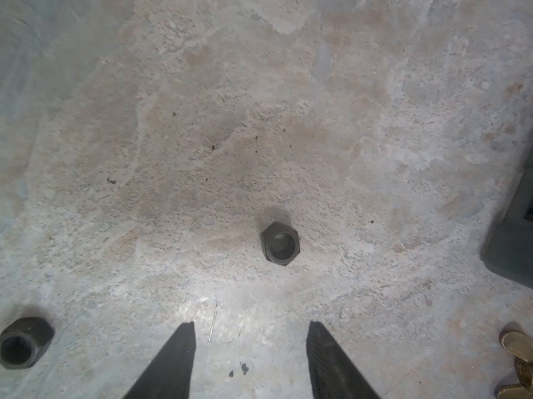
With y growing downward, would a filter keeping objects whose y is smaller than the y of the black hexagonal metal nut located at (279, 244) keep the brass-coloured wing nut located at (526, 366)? no
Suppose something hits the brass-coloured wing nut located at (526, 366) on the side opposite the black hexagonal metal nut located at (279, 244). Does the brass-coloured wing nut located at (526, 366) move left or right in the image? left
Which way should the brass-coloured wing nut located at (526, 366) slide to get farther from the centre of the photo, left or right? right
